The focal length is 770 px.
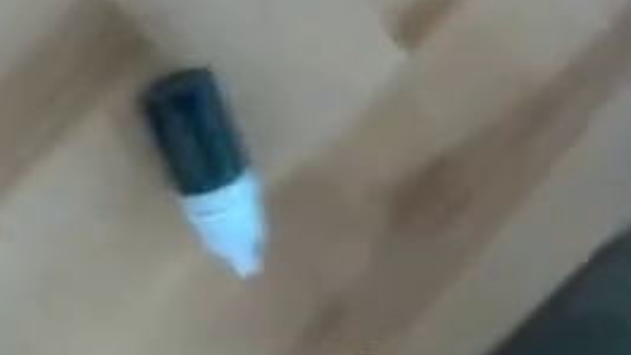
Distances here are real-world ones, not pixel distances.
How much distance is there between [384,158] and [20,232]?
9.0cm

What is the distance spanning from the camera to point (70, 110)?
0.171 metres

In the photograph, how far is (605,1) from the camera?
0.212m

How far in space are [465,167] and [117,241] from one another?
93 millimetres

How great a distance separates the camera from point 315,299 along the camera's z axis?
20.4 cm

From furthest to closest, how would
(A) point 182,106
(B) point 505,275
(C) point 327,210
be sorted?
(B) point 505,275
(C) point 327,210
(A) point 182,106

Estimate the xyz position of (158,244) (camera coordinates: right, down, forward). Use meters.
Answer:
(-0.038, 0.016, 0.185)

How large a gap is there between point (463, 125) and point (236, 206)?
0.221ft

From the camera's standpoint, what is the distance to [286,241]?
19.7cm

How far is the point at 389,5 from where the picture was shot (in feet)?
0.627

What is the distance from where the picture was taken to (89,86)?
0.171 metres

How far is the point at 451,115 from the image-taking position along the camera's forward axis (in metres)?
0.204

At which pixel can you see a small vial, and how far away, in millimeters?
(205, 165), 170 millimeters

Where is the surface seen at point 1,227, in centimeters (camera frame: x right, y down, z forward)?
(-7.1, 1.1, 17.1)

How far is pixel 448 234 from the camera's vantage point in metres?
0.214

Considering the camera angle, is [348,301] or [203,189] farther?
[348,301]

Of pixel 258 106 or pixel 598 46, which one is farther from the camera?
pixel 598 46

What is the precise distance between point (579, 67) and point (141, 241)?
124mm
